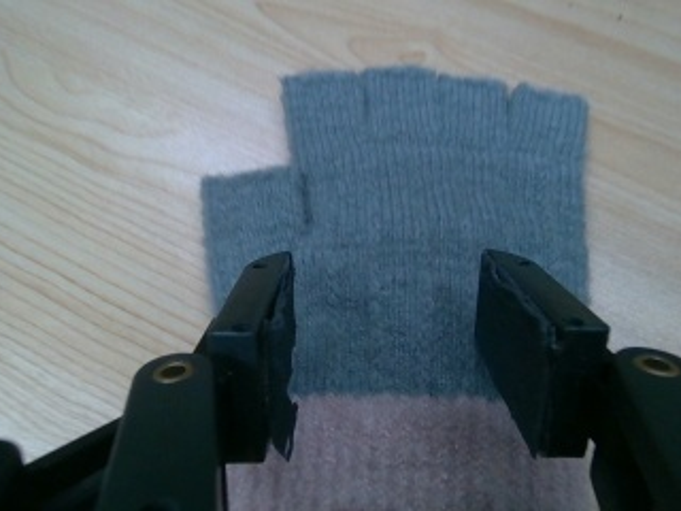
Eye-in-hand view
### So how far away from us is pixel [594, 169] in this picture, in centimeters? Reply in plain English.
From the viewpoint of this photo, pixel [594, 169] is 14.4 centimetres away.

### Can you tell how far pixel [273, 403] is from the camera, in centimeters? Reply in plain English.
The photo places pixel [273, 403] at a depth of 7.7 centimetres.

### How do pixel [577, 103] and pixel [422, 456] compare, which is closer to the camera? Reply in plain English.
When pixel [577, 103] and pixel [422, 456] are compared by distance to the camera, the closer is pixel [422, 456].

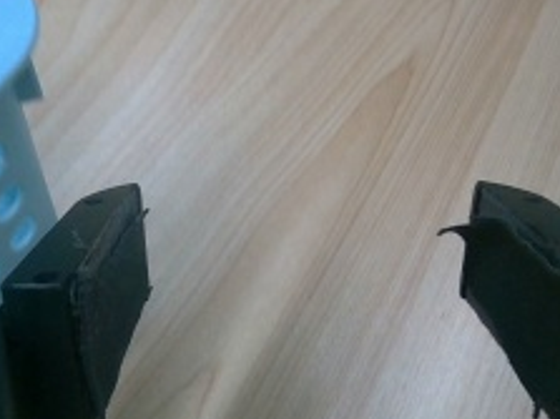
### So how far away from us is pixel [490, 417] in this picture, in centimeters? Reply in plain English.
From the viewpoint of this photo, pixel [490, 417] is 14.9 centimetres away.

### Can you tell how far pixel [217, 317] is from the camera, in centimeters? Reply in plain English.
The photo places pixel [217, 317] at a depth of 15.3 centimetres.

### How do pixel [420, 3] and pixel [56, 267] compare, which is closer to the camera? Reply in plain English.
When pixel [420, 3] and pixel [56, 267] are compared by distance to the camera, the closer is pixel [56, 267].

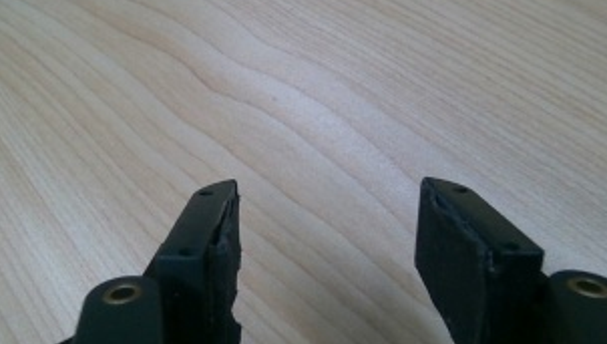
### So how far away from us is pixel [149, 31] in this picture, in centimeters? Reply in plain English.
From the viewpoint of this photo, pixel [149, 31] is 17.5 centimetres away.

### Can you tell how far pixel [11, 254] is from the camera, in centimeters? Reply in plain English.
The photo places pixel [11, 254] at a depth of 13.9 centimetres.

